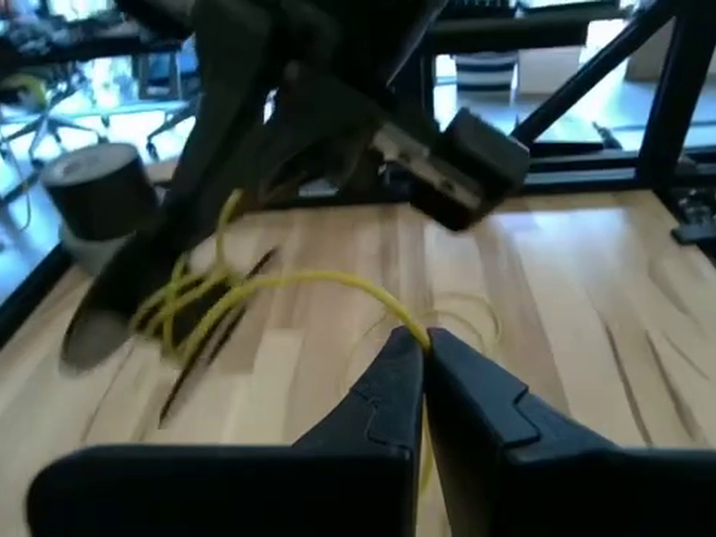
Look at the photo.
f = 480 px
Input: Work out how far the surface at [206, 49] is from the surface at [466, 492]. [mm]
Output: 170 millimetres
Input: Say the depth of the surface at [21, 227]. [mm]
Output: 2630 millimetres
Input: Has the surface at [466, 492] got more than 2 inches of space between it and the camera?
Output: Yes
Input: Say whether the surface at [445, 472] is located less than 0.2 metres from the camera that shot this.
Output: Yes
